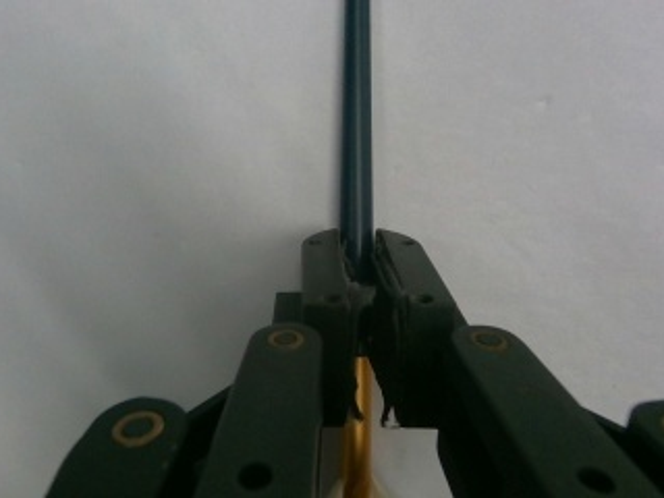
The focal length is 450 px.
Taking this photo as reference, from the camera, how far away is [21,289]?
0.110 meters

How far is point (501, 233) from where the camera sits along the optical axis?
0.112 meters

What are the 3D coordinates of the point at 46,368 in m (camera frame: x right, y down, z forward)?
(-0.072, 0.030, 0.110)

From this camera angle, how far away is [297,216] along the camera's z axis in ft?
0.363

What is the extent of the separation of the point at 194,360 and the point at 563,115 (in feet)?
0.357

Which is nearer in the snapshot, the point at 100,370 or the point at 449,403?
the point at 449,403

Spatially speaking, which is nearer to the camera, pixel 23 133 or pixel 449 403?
pixel 449 403

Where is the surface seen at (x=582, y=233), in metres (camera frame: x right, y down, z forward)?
(0.061, -0.004, 0.112)

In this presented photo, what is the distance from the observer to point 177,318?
11.1cm

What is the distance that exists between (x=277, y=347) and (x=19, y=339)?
3.21 inches

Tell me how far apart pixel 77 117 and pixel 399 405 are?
0.101 metres

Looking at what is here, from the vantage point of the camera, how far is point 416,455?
0.354 feet

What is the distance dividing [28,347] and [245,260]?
0.060m

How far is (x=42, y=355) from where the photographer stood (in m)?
0.110

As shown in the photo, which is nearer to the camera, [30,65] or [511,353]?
[511,353]

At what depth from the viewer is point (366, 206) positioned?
0.103 m

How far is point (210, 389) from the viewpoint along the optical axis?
11.1 cm

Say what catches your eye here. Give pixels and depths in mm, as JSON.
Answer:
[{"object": "slim stick", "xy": [355, 135], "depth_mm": 109}]
